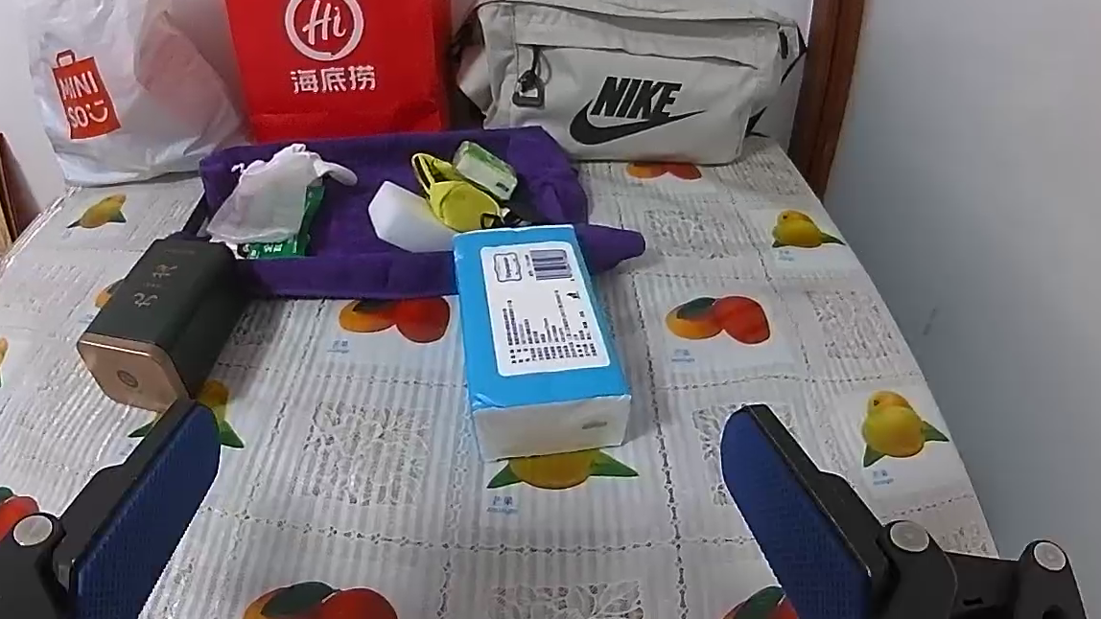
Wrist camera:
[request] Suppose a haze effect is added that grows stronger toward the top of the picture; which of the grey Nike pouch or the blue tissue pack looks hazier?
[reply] the grey Nike pouch
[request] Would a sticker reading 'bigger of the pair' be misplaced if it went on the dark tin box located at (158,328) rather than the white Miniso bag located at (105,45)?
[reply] yes
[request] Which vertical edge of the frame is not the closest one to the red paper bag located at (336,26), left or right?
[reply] right
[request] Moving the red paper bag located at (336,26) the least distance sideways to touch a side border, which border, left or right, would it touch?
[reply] left
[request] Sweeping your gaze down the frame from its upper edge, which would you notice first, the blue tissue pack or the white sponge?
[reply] the white sponge
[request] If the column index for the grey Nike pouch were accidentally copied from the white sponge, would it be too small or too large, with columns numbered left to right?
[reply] too small
